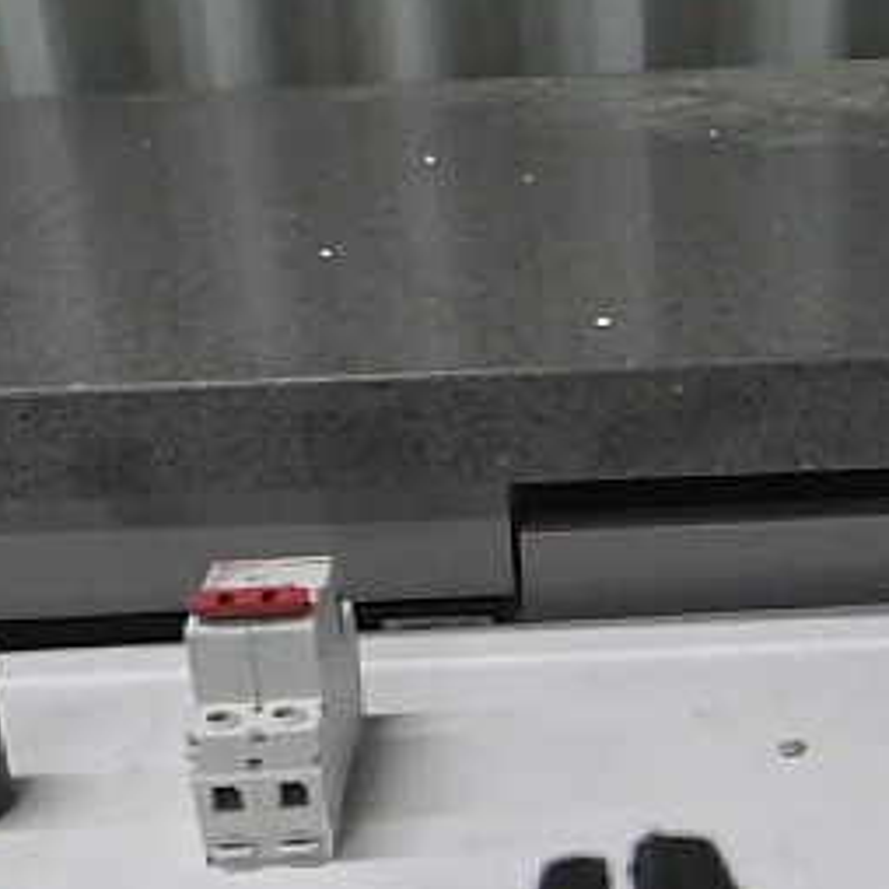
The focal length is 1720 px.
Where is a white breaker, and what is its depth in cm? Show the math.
Location: (264, 635)
Opposite edges: (273, 561), (273, 862)
Span in the image = 862 - 561 = 301 px
Physical span: about 8.2 cm
Depth = focal length * physical span / span in the image = 1720 * 8.2 / 301 = 46.9 cm
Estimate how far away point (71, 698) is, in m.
0.566
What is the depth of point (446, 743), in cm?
52.8
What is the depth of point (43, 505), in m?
0.567
